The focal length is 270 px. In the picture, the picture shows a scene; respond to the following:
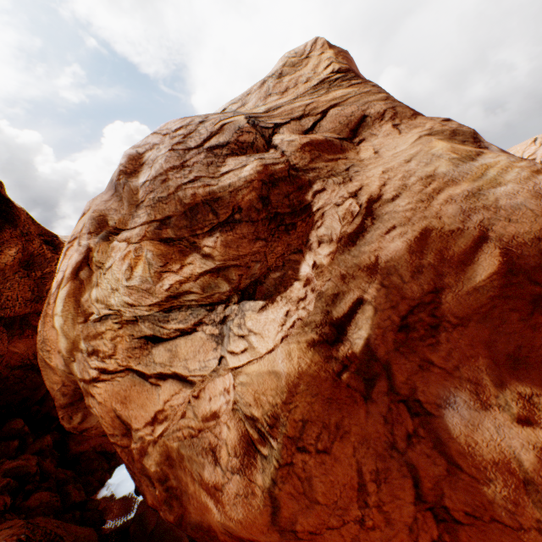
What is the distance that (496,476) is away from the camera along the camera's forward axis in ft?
20.9

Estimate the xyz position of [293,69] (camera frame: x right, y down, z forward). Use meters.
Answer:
(1.48, -13.27, 17.88)

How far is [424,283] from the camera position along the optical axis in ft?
24.6

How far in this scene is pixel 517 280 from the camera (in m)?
6.68

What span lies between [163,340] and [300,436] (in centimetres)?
587

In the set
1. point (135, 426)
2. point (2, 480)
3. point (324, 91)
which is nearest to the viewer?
point (135, 426)

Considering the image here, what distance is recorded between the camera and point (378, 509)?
6.60m

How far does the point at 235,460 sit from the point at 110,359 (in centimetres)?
642

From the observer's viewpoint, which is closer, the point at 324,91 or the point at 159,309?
the point at 159,309

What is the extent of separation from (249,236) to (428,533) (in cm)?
979

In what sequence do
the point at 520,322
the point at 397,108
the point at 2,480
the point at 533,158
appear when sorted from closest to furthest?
the point at 520,322, the point at 397,108, the point at 2,480, the point at 533,158

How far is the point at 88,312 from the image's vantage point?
12.2 m

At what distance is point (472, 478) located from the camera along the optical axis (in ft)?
21.5

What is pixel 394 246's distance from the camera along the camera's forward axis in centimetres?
792

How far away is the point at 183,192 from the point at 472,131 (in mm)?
11611

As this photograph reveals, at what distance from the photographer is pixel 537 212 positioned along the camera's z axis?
674cm

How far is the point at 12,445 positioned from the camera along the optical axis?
88.6 feet

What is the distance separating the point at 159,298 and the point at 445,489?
10.6m

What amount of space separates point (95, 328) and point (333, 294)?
10.1m

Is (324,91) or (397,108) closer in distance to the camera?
(397,108)

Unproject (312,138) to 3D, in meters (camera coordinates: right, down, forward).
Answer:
(1.84, -5.81, 11.88)

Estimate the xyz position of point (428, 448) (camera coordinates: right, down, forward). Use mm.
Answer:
(4011, 4506, 6883)

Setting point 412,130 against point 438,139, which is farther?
point 412,130
